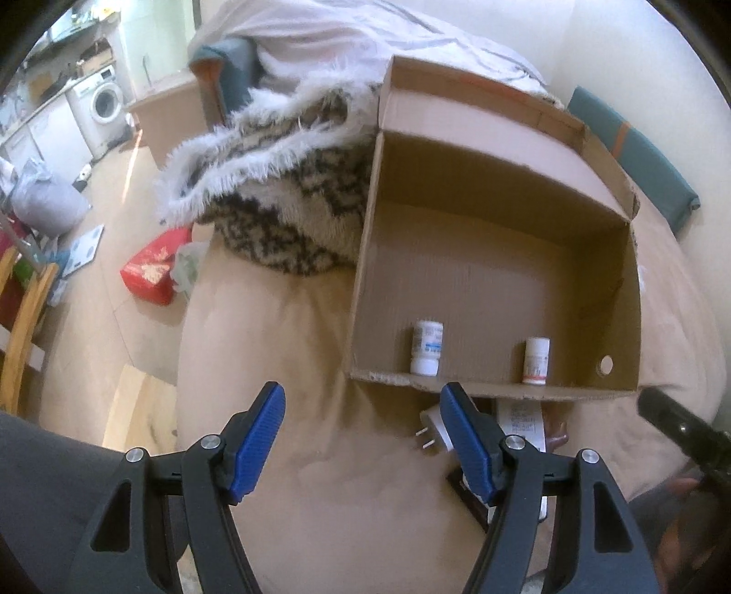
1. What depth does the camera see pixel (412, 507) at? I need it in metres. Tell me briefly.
About 0.191 m from the camera.
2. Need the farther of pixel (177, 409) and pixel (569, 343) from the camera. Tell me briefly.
Looks like pixel (569, 343).
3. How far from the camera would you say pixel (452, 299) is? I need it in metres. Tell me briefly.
0.271 m or so.
